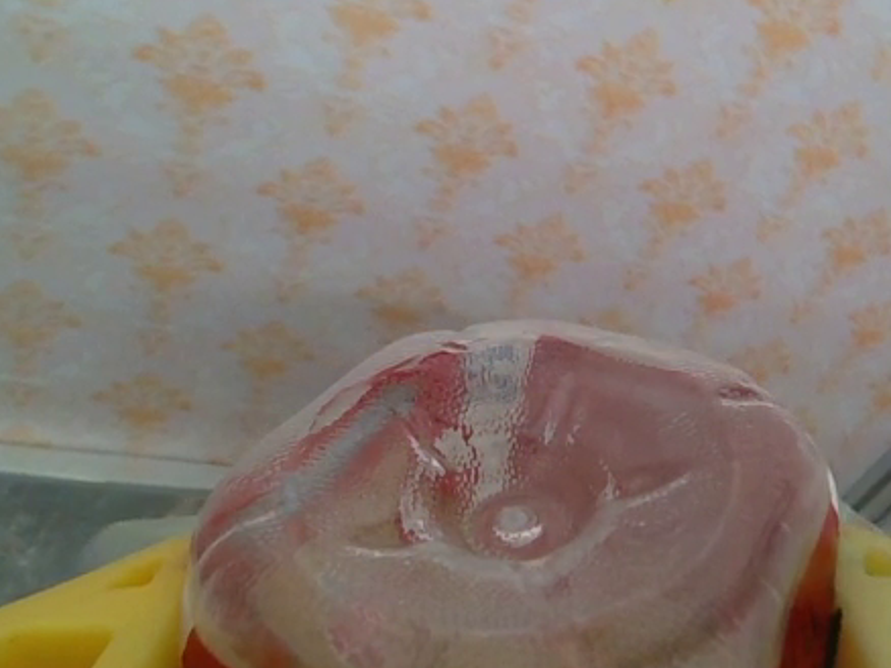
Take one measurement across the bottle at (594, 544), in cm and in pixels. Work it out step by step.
Real size ~ 6.2 cm
Edges: (192, 544), (835, 544)
Size in the image = 835 - 192 = 643 px
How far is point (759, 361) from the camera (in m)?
0.616
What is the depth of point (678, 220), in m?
0.511
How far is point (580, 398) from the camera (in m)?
0.080
